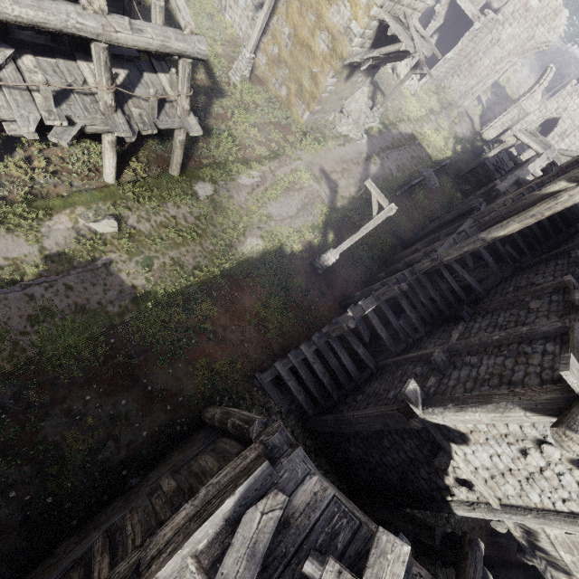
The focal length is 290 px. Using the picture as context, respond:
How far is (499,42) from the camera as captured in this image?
2752 centimetres

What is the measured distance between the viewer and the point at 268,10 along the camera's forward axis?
1433cm

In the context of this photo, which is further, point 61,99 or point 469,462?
point 61,99

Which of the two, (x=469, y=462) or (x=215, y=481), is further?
(x=469, y=462)

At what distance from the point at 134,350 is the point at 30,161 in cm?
738

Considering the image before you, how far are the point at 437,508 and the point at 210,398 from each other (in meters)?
7.03

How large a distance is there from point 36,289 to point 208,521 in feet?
26.9

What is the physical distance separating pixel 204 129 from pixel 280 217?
5915 mm

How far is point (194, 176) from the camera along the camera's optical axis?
499 inches

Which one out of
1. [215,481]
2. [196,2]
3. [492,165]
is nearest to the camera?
[215,481]

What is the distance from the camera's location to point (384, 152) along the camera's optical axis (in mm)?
21359

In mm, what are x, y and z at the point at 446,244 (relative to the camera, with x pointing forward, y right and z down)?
(10734, 5820, -1660)

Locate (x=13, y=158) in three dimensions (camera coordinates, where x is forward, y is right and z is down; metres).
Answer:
(9.22, -8.80, -4.16)

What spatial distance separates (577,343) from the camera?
5609mm

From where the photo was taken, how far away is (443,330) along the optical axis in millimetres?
9867

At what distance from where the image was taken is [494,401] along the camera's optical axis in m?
5.50

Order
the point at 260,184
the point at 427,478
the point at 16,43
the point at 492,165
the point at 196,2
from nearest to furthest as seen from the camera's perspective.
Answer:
1. the point at 427,478
2. the point at 16,43
3. the point at 260,184
4. the point at 196,2
5. the point at 492,165

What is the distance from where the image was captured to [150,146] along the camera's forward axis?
40.9 ft

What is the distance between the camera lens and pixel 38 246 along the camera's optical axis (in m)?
8.66

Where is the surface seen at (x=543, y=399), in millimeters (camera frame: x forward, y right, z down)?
(4910, 4304, 1864)

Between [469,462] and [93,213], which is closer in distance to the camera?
[469,462]

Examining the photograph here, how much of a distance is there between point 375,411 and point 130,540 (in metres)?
5.77

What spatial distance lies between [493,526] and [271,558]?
6.14 meters
